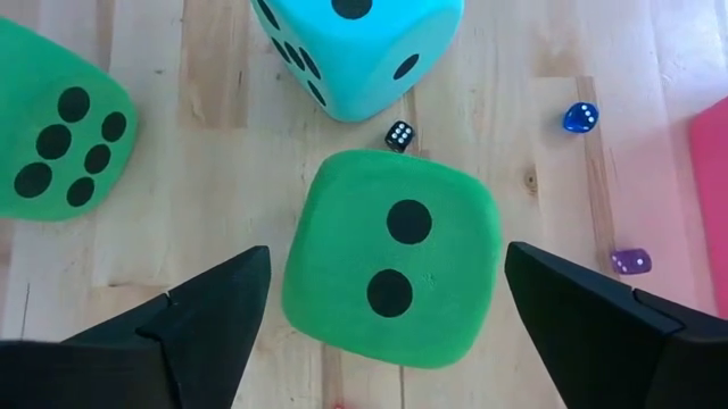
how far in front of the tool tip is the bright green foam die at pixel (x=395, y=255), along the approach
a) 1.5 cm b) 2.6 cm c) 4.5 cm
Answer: b) 2.6 cm
